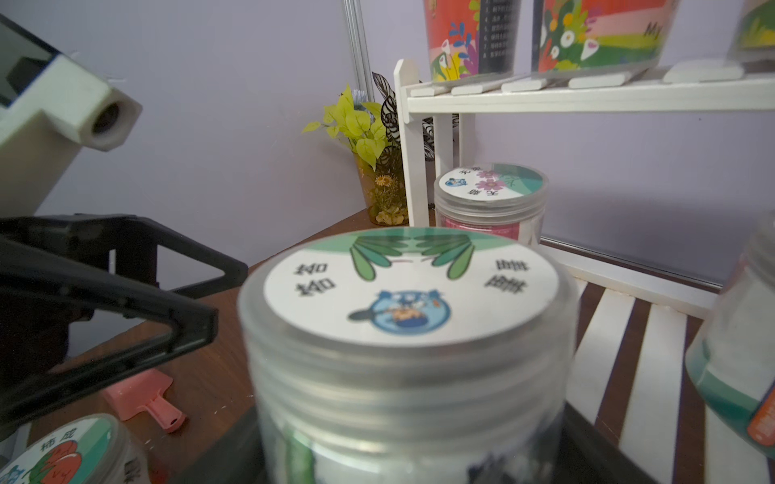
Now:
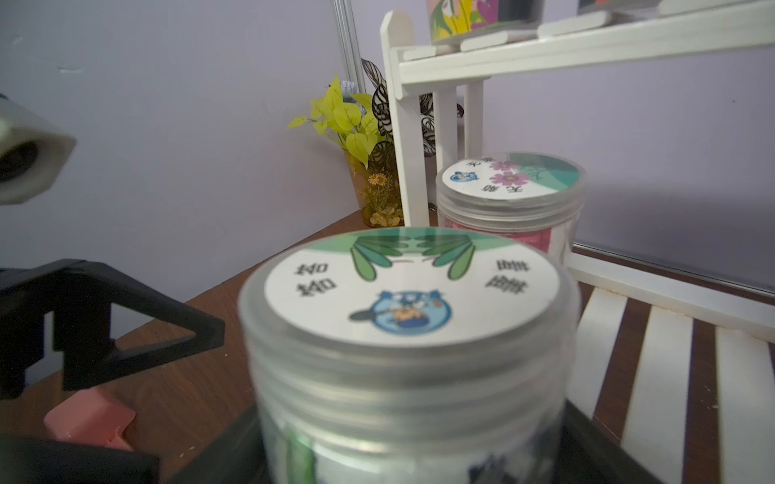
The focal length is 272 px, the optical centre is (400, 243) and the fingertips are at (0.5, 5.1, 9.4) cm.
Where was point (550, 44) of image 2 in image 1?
[509, 96]
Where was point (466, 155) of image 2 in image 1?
[460, 164]
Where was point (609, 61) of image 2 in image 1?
[544, 112]
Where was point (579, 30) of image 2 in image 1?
[526, 90]
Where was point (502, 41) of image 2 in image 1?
[479, 91]
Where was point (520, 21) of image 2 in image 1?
[495, 73]
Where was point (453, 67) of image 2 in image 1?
[446, 104]
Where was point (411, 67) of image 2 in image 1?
[415, 101]
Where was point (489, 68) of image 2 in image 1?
[471, 108]
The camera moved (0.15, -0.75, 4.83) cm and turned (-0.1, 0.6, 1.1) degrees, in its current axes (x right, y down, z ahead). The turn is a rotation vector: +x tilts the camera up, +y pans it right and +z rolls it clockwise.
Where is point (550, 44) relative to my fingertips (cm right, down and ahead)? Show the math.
Match in image 1: (509, 96)
Lens distortion: small
Corrected for the turn = (509, 96) rotated by (0.1, -0.6, -1.1) degrees = (503, 94)
Parallax in y = 94 − 44 = 50 px
Pixels from centre = 94 − 243 = -149 px
Depth = (focal length × move down − pixels from centre × move ahead) / parallax = (272 × (-0.75) − (-149) × 4.83) / 50 = (-204 − (-719.67)) / 50 = 515.67 / 50 = 10.3 cm
Right of the camera ≈ 5.6 cm
Down from the camera ≈ -7.1 cm
From the fingertips = (right, down, depth) − fingertips = (5.6, -7.1, 10.3) − (0.5, 5.1, 9.4) = (5.1, -12.2, 0.9) cm
Would the fingertips close on that exact spot? no
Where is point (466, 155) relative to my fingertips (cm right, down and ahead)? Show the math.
Match in image 1: (460, 164)
Lens distortion: small
Corrected for the turn = (460, 164) rotated by (0.1, -0.6, -1.1) degrees = (456, 163)
Parallax in x = 456 − 466 = -10 px
Pixels from centre = 456 − 400 = 56 px
Depth = (focal length × move right − pixels from centre × move ahead) / parallax = (272 × 0.15 − 56 × 4.83) / (-10) = (40.8 − 270.48) / (-10) = -229.68 / (-10) = 23.0 cm
Right of the camera ≈ 5.5 cm
Down from the camera ≈ -6.9 cm
From the fingertips = (right, down, depth) − fingertips = (5.5, -6.9, 23.0) − (0.5, 5.1, 9.4) = (5.0, -12.0, 13.6) cm
Would the fingertips close on that exact spot? no
